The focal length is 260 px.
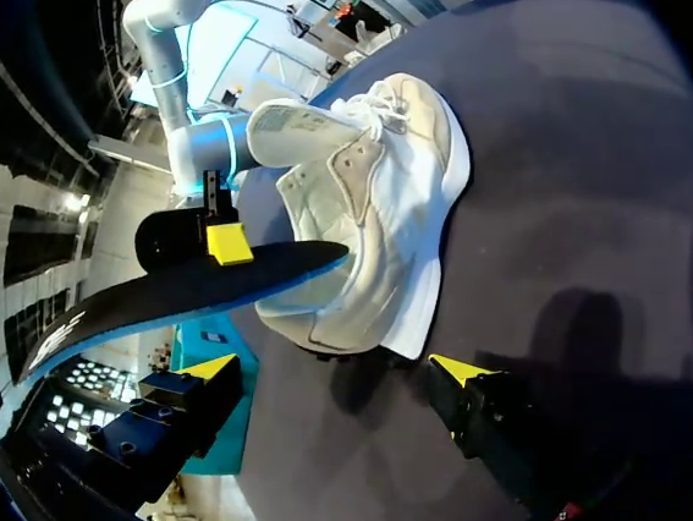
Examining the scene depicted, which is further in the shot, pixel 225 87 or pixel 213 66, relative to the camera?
pixel 225 87

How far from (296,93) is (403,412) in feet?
11.581

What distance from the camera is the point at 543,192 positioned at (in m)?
0.141

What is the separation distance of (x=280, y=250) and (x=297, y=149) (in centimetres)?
7.4

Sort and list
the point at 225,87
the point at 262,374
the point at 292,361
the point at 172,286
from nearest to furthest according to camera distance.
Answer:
the point at 172,286
the point at 292,361
the point at 262,374
the point at 225,87

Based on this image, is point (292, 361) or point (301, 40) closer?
point (292, 361)

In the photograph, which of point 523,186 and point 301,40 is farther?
point 301,40

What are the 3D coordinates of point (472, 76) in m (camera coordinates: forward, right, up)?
(0.209, 0.143, 0.204)

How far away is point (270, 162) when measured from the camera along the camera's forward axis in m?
0.180

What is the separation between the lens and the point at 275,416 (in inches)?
12.99

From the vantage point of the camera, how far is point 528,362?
124 millimetres

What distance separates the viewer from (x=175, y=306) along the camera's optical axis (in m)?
0.100

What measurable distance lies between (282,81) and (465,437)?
3.757 m

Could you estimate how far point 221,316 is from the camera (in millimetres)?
631

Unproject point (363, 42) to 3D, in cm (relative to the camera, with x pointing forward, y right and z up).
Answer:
(170.9, 18.2, 196.3)

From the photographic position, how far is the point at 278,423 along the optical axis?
0.319 meters

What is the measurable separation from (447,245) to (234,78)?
12.749ft

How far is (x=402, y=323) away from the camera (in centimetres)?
17.8

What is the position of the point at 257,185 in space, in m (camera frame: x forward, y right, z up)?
(0.779, -0.287, 0.245)

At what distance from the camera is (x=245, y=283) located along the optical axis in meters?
0.126

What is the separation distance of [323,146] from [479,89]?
186 millimetres

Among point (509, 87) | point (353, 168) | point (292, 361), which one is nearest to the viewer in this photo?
point (353, 168)

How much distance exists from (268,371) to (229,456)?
238mm
